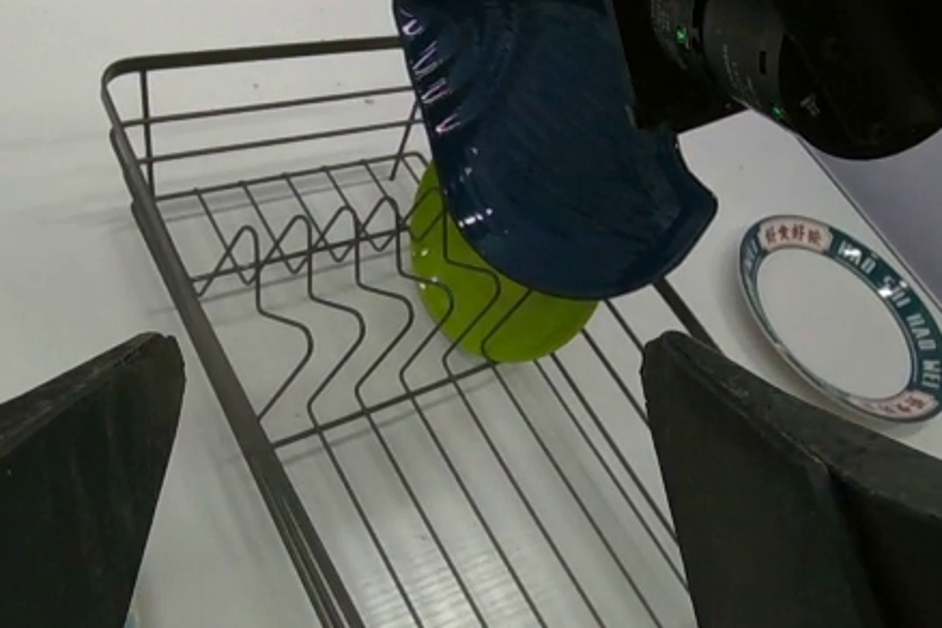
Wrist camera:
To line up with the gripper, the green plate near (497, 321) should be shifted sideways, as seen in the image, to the left.
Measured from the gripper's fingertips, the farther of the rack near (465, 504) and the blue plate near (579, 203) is the rack.
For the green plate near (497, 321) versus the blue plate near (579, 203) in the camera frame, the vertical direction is down.
